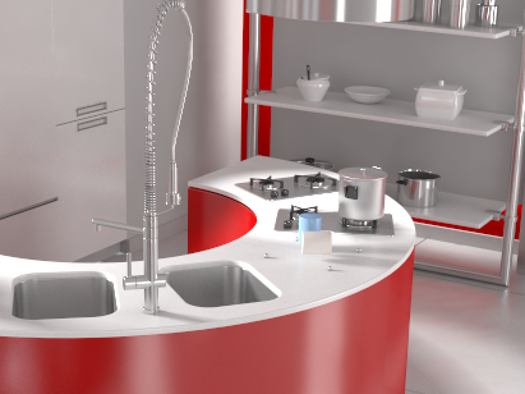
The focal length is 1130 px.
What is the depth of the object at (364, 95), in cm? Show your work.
Edges: (344, 90), (389, 93)
True size ≈ 26.4 cm
Size in pixels = √((389 − 344)² + (93 − 90)²) = 45 px
Depth = focal length × true size ÷ size in pixels = 1130 × 26.4 ÷ 45 = 662.9 cm
